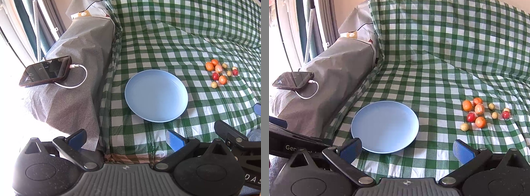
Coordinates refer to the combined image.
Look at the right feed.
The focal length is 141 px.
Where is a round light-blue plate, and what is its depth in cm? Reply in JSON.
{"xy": [384, 129], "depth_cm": 40.4}
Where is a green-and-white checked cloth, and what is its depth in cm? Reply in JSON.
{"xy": [446, 65], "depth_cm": 64.0}
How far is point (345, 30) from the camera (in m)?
0.673
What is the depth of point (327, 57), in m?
0.421
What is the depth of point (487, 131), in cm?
40.4
